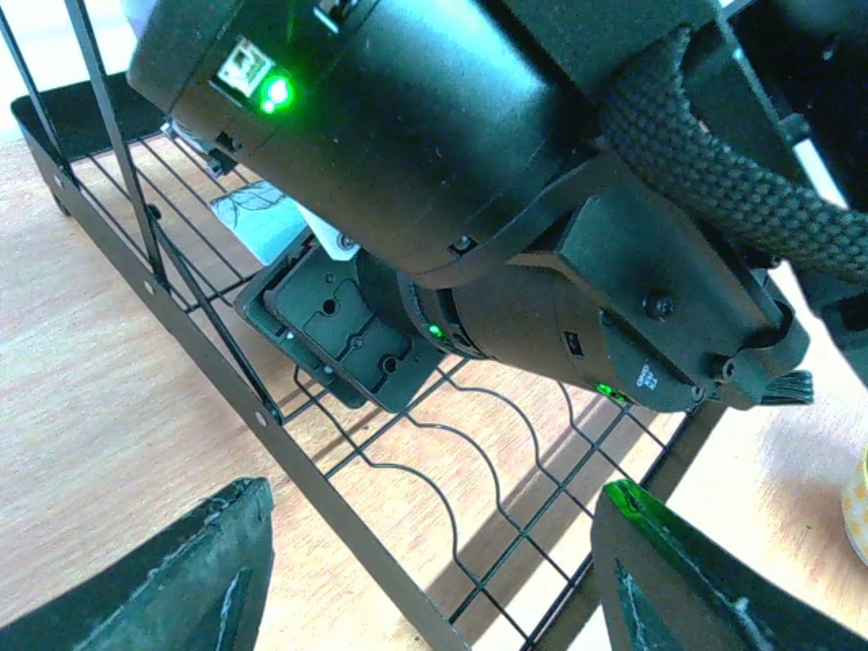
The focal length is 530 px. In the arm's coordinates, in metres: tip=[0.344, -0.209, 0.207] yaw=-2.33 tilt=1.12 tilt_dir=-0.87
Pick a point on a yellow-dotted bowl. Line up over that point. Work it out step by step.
Yellow-dotted bowl: pixel (855, 501)
Where the gripper would land: (345, 640)
Gap right in the picture: about 0.293 m
Gap up in the picture: about 0.079 m
Picture right, in the arm's axes = (cos(yaw), sin(yaw)) = (cos(-2.33), sin(-2.33)) = (-0.688, -0.725)
Picture up, in the arm's axes = (-sin(yaw), cos(yaw)) = (0.725, -0.688)
Move = gap right * picture right + gap up * picture up = 0.293 * (-0.688, -0.725) + 0.079 * (0.725, -0.688) = (-0.144, -0.267) m
Goal = tip + move = (0.344, -0.209) + (-0.144, -0.267) = (0.200, -0.476) m
Length of the move = sqrt((-0.144)^2 + (-0.267)^2) = 0.303 m
Already lined up (within 0.02 m)? 0.303 >= 0.02, so no
